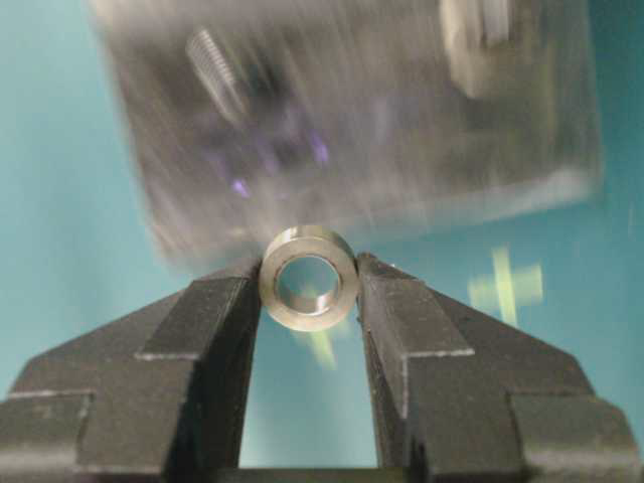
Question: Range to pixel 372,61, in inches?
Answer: about 8.2 inches

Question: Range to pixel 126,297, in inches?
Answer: about 9.8 inches

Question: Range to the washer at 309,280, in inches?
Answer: about 9.8 inches

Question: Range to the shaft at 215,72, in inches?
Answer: about 8.3 inches

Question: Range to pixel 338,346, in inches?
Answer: about 10.0 inches

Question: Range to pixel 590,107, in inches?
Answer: about 8.3 inches

